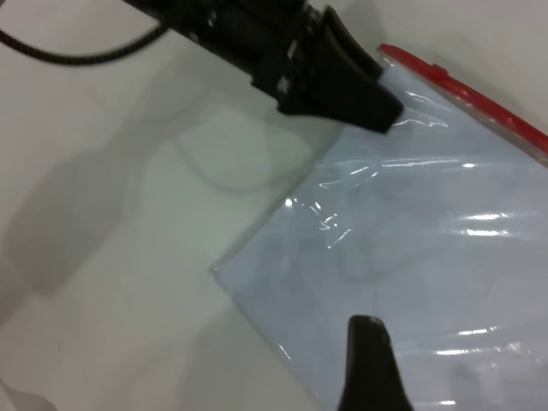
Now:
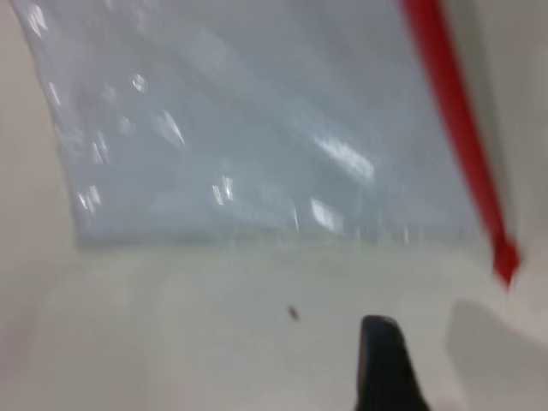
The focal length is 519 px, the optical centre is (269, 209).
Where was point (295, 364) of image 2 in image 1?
[498, 382]
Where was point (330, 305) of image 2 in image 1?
[513, 333]
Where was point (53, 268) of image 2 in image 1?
[257, 363]
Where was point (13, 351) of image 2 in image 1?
out of view
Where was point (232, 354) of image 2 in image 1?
[443, 389]
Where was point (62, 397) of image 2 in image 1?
out of view
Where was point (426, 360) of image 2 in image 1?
out of view
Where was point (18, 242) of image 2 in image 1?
[216, 351]
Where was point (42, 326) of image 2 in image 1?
out of view
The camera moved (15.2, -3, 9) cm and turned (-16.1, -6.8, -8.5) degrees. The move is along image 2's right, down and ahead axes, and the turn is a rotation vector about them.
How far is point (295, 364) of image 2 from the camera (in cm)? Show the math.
Match in image 1: (498, 382)
Lens distortion: small
With the camera's turn undone = (498, 382) rotated by (16.1, 6.8, 8.5) degrees = (541, 272)
Parallax in x = 541 - 295 = 246 px
Pixels from centre = 541 - 269 = 272 px
Depth = (focal length * move right - pixels from centre * move ahead) / parallax = (519 * 15.2 - 272 * 9) / 246 = (7888.8 - 2448) / 246 = 5440.8 / 246 = 22.1 cm
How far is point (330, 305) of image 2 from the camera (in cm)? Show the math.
Match in image 1: (513, 333)
Lens distortion: small
With the camera's turn undone = (513, 333) rotated by (16.1, 6.8, 8.5) degrees = (571, 228)
Parallax in x = 571 - 330 = 241 px
Pixels from centre = 571 - 269 = 302 px
Depth = (focal length * move right - pixels from centre * move ahead) / parallax = (519 * 15.2 - 302 * 9) / 241 = (7888.8 - 2718) / 241 = 5170.8 / 241 = 21.5 cm
